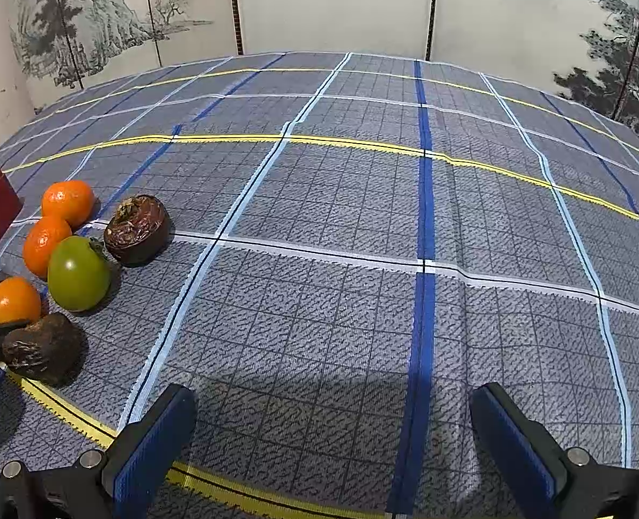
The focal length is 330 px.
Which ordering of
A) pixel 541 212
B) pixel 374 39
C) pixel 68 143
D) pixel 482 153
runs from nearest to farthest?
pixel 541 212
pixel 482 153
pixel 68 143
pixel 374 39

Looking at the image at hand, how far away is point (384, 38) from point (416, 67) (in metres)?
0.39

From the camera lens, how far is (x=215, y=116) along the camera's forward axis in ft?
0.93

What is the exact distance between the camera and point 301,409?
10.6 centimetres

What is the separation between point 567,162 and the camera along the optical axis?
0.23m

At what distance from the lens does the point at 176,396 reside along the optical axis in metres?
0.09

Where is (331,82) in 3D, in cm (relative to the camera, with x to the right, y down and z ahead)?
(1.2, -20.3, 33.7)

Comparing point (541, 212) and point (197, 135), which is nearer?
point (541, 212)

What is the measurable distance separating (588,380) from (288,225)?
164 millimetres

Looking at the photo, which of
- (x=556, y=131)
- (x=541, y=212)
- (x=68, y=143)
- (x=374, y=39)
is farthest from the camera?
(x=374, y=39)

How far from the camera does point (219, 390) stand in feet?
0.37

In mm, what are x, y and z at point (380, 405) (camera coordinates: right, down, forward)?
(21, 50, 105)

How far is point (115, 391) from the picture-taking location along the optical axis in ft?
0.36

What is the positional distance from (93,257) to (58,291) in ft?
0.08

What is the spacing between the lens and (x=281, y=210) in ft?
0.58

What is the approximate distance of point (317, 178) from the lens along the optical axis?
0.650ft

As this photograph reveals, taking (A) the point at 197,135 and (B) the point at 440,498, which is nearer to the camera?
(B) the point at 440,498

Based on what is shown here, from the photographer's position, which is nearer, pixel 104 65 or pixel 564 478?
pixel 564 478

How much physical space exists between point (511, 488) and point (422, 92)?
14.18 inches

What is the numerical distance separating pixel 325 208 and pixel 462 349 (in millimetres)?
102

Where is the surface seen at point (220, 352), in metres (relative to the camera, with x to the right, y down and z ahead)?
(-0.039, 0.036, 0.122)

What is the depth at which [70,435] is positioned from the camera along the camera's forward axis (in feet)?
0.31

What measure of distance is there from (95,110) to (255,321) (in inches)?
19.50
